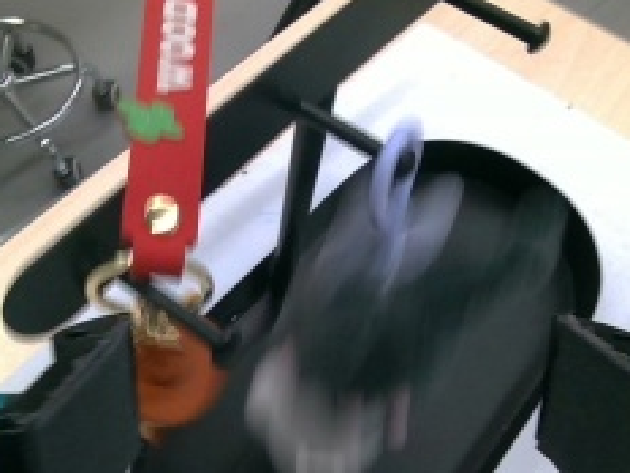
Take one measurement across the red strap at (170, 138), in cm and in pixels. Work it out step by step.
Real span ≈ 1.5 cm
Edges: (133, 136), (203, 140)
Span in the image = √((203 − 133)² + (140 − 136)²) = 70 px
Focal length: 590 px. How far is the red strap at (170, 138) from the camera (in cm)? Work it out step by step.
Depth = focal length × real span / span in the image = 590 × 1.5 / 70 = 12.6 cm
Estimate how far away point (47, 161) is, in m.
1.188
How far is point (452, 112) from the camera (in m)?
0.410
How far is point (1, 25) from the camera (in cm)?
114.2
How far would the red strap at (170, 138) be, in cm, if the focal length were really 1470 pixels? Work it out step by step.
Depth = focal length × real span / span in the image = 1470 × 1.5 / 70 = 31.5 cm
